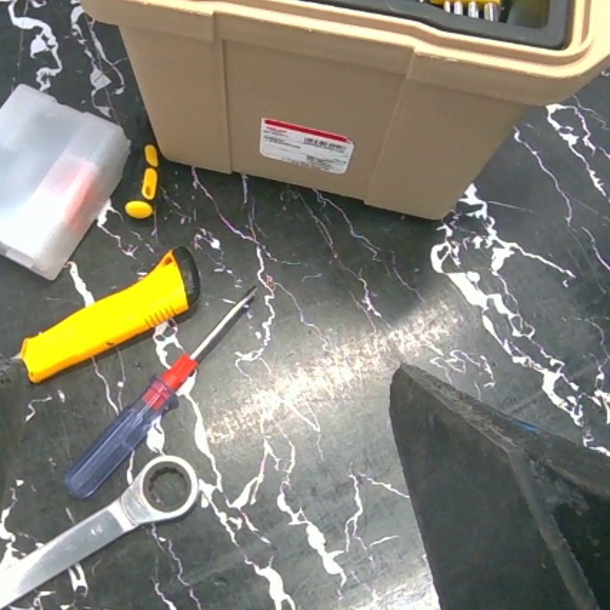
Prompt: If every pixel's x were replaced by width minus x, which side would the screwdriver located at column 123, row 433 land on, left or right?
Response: Right.

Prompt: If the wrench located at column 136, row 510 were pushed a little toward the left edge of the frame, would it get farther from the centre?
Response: Yes.

